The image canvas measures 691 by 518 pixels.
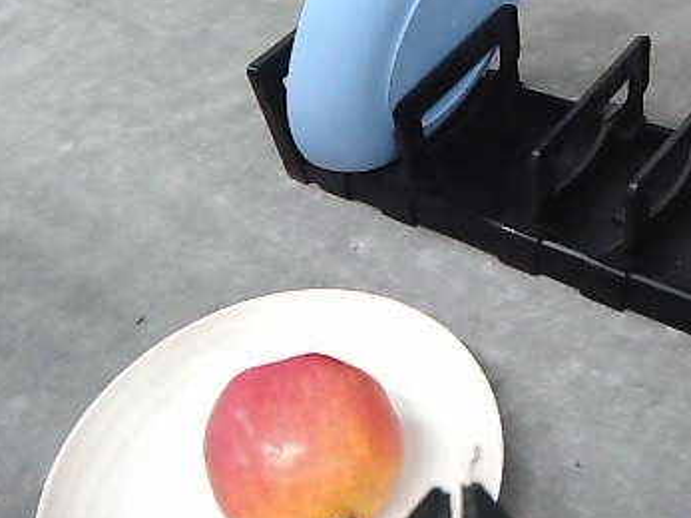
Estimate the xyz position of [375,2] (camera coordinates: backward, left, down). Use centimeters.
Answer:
(-40.1, -1.4, -11.2)

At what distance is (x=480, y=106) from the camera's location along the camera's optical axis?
20.90 inches

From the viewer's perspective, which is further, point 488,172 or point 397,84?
point 488,172

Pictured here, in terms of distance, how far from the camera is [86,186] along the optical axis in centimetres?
61.1

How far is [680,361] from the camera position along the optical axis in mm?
399

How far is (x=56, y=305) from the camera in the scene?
0.535 meters

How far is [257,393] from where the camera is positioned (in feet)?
1.183

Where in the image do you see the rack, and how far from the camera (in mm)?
[674, 224], 449 mm

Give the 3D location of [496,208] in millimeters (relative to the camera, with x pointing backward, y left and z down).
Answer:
(-479, -81, -28)

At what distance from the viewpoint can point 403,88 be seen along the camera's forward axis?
45.6cm

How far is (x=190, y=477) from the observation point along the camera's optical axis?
42.1 centimetres

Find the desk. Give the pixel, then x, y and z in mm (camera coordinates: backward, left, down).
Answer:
(60, 162), at (-638, 189, -64)

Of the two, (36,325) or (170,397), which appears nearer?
(170,397)

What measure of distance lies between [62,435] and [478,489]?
0.381 metres

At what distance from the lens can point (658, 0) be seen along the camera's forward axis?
0.604 m

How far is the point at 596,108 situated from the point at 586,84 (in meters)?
0.118

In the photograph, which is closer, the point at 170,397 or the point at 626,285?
the point at 626,285

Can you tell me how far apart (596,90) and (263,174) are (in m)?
0.225

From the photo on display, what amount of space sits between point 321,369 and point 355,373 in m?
0.014
